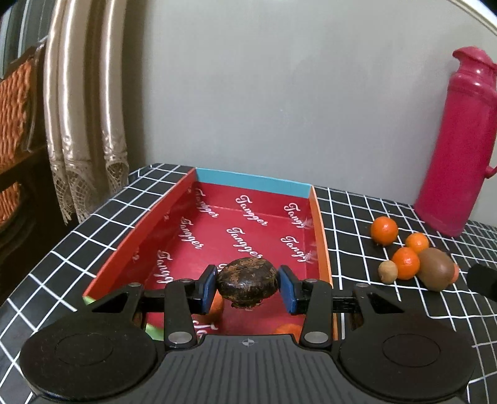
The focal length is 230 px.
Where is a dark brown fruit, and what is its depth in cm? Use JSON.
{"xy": [245, 281], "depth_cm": 12.8}
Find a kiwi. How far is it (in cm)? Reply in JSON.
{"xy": [435, 272], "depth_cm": 20.8}
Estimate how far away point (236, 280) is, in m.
0.129
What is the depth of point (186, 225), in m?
0.299
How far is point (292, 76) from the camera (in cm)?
39.3
